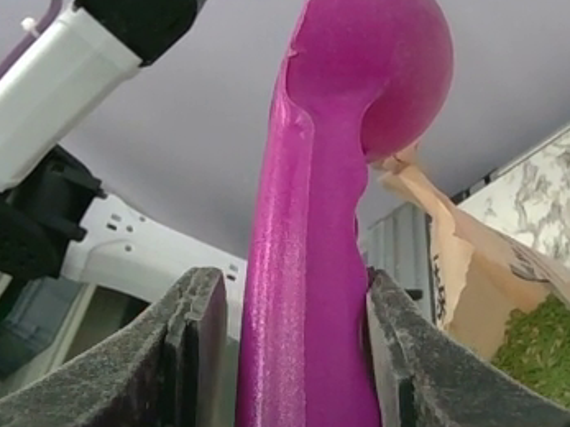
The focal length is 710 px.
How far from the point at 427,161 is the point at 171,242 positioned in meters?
0.382

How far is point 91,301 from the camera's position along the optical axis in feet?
8.539

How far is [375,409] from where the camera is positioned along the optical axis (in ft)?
0.375

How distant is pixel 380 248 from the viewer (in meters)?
0.874

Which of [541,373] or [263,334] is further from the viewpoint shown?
[541,373]

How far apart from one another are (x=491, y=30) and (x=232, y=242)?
1.417ft

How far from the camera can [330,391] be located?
114 mm

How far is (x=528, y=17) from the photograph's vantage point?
0.717 meters

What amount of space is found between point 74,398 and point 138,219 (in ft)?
1.650

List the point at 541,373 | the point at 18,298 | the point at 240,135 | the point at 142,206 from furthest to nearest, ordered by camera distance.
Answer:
the point at 18,298 > the point at 142,206 > the point at 240,135 > the point at 541,373

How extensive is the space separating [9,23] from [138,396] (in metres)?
0.794

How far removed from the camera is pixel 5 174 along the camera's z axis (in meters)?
0.516

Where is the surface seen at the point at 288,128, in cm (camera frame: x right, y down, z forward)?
(0.1, -1.9, 16.0)

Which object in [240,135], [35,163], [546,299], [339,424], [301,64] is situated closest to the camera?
[339,424]

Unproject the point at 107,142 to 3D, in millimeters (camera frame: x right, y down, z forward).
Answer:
(-216, -88, 880)

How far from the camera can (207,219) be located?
0.941 metres

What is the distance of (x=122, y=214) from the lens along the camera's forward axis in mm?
571

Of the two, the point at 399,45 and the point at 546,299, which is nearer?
the point at 399,45

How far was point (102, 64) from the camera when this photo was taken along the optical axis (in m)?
0.442

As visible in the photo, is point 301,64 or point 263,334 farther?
point 301,64

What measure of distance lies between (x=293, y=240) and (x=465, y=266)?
18.4 cm

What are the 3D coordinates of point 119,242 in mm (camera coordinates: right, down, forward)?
(-128, 22, 561)
